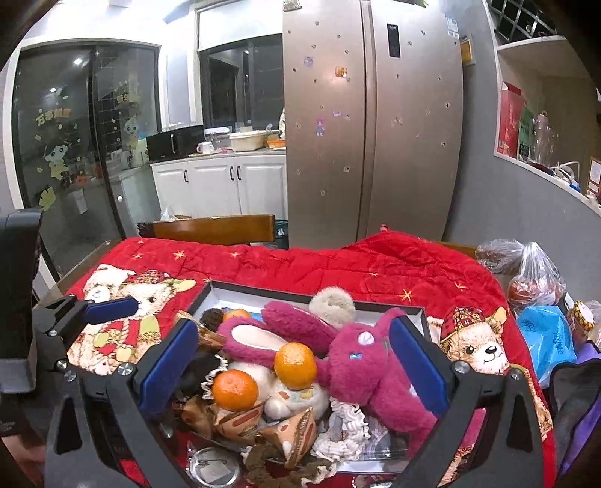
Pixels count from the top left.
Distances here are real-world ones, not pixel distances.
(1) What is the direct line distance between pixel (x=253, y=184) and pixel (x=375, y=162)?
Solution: 0.944 m.
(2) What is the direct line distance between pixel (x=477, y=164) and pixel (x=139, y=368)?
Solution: 1.258 m.
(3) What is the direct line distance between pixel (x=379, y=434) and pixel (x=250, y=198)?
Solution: 1.713 m.
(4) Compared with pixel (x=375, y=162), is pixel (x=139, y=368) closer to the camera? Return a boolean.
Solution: True
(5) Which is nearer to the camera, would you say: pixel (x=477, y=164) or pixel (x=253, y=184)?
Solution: Pixel (x=477, y=164).
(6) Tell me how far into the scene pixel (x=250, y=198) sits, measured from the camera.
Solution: 1.718 m.
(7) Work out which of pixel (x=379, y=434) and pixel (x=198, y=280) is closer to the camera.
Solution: Pixel (x=379, y=434).
